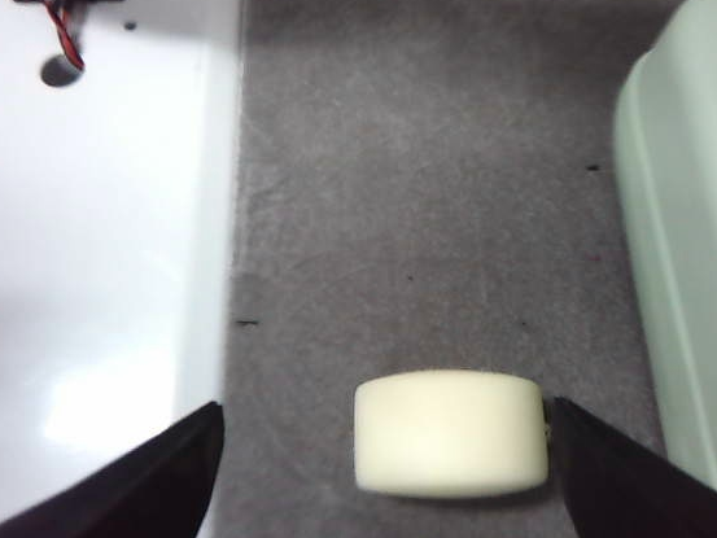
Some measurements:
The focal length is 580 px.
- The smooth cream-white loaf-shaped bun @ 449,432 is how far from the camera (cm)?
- 17.3 cm.
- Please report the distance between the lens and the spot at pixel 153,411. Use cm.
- 21.6 cm.
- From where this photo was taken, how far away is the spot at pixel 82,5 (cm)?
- 28.8 cm.
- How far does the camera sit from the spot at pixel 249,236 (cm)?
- 24.0 cm.
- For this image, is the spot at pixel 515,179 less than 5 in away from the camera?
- Nope.
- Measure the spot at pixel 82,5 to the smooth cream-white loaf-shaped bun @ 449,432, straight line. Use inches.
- 10.3 in.
